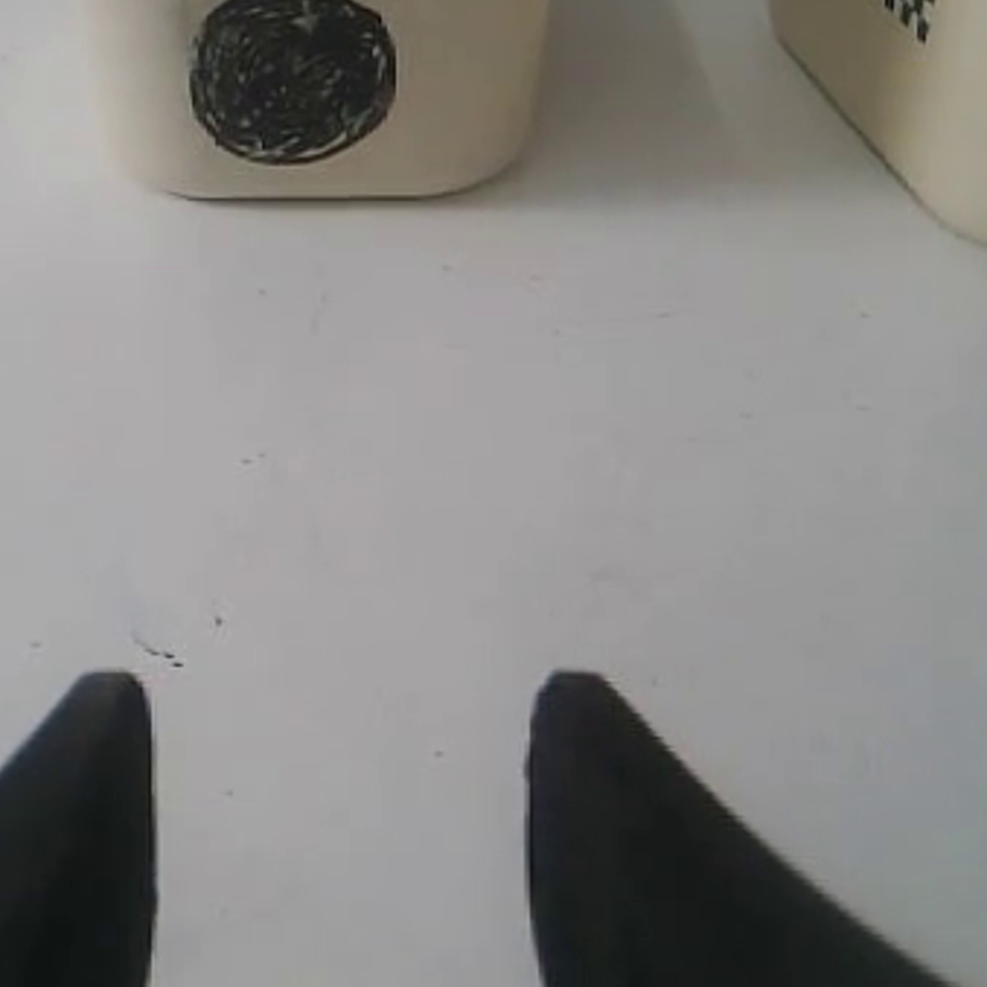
Q: Figure out the three-component gripper-frame offset to the circle bin seen at [257, 71]. Give it in mm.
A: left 23 millimetres, up 7 millimetres, forward 364 millimetres
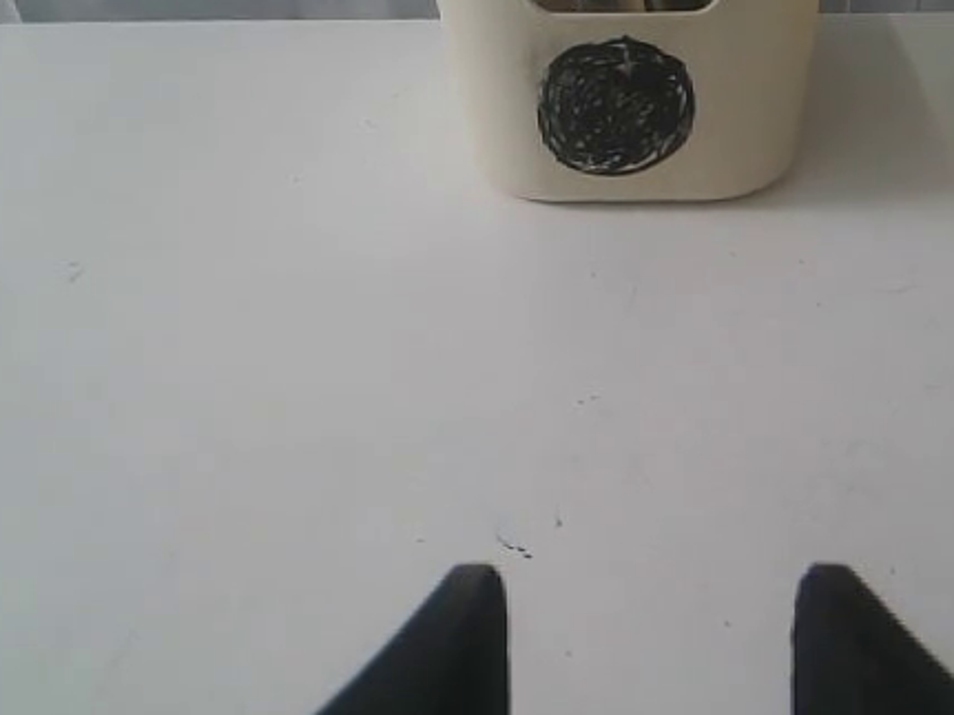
Q: Figure out the three-component gripper-frame offset to the circle bin seen at [592, 107]. Give it in mm.
A: left 21 millimetres, up 7 millimetres, forward 367 millimetres
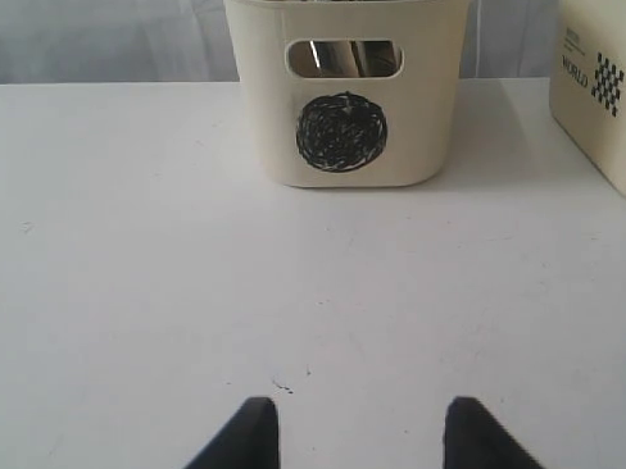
Q: Figure out the three-component gripper-frame offset to the circle bin seen at [327, 132]. Give it in mm.
A: left 21 millimetres, up 7 millimetres, forward 365 millimetres
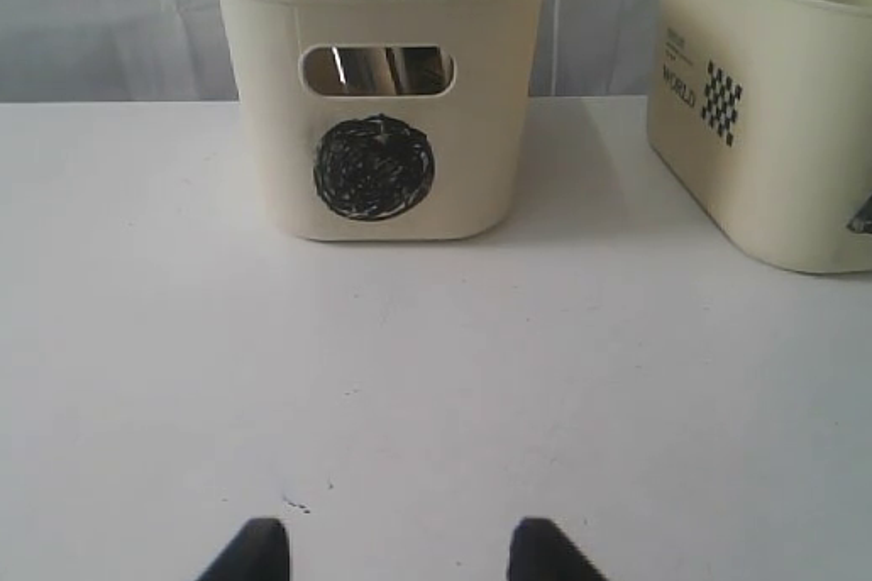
Q: Figure out the three-component gripper-frame offset to the circle bin seen at [378, 165]. Give it in mm.
A: left 8 millimetres, up 9 millimetres, forward 366 millimetres
